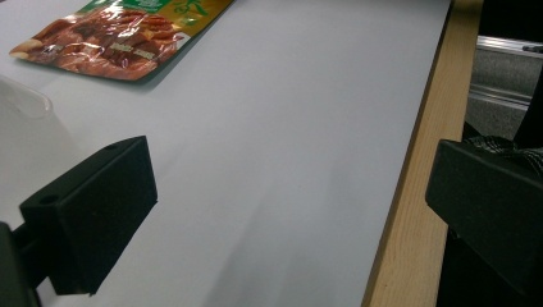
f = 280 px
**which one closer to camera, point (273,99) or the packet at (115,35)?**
Point (273,99).

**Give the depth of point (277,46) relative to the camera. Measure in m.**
0.257 m.

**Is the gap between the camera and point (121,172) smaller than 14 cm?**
Yes.

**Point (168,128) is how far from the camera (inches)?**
7.8 in.

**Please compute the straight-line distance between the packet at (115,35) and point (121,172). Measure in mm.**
243 mm.

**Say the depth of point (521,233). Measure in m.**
0.064 m.

